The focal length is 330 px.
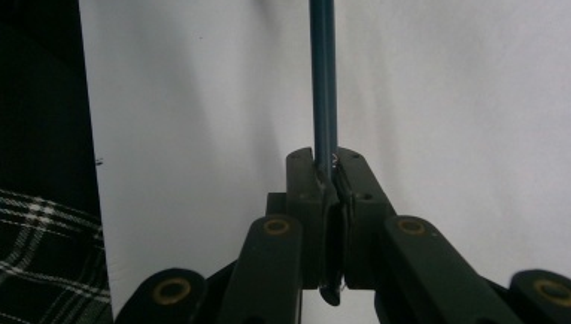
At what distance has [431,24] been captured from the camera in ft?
0.571

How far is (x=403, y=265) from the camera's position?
6.3cm

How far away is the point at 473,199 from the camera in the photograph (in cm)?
15.6

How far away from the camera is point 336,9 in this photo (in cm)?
17.4

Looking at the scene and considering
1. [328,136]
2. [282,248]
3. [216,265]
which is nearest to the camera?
[282,248]

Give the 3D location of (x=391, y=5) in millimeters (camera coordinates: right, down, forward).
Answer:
(58, -86, 176)

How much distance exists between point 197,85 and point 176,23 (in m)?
0.038

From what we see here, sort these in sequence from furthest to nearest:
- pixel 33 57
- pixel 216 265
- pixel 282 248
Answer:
1. pixel 33 57
2. pixel 216 265
3. pixel 282 248

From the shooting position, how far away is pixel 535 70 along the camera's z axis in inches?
6.71

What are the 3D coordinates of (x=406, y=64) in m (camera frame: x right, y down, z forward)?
(0.064, -0.051, 0.169)

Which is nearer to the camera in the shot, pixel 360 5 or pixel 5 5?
pixel 360 5

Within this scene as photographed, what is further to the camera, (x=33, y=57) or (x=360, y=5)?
(x=33, y=57)

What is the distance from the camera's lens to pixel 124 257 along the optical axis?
14.7cm

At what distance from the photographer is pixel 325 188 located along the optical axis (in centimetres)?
9.1

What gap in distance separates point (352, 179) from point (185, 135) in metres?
0.098

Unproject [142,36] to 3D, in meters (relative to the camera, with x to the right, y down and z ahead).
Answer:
(-0.074, -0.065, 0.168)

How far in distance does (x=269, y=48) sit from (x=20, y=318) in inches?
7.09

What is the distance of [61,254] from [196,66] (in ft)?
0.372

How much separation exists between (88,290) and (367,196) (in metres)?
0.159

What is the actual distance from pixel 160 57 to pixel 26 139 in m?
0.082

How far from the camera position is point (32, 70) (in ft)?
0.638

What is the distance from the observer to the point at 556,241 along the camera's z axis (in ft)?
0.502

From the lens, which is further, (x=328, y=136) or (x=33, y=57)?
(x=33, y=57)
